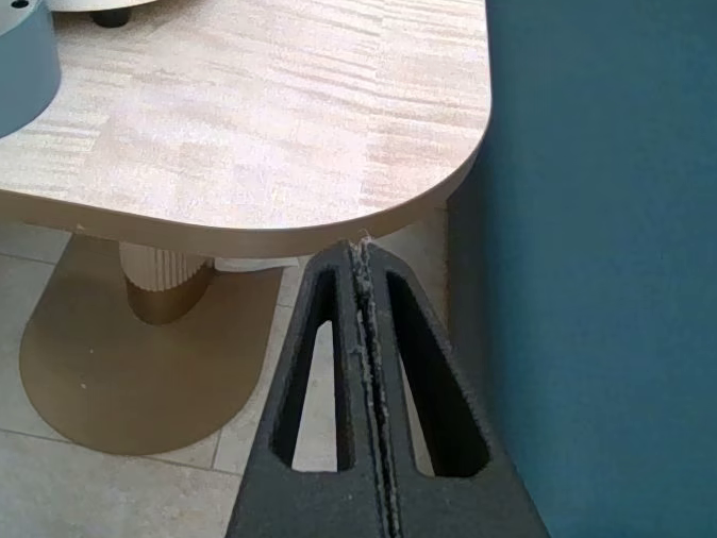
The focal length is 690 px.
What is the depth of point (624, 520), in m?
0.55
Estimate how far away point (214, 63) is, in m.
0.38
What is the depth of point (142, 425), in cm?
104.8
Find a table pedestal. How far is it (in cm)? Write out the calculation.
Location: (135, 385)
Endpoints: (24, 332), (258, 371)
Span in the image = sqrt((258 - 24)**2 + (371 - 332)**2) = 237 px
Physical span ~ 39.4 cm
Depth = focal length * physical span / span in the image = 690 * 39.4 / 237 = 114.7 cm
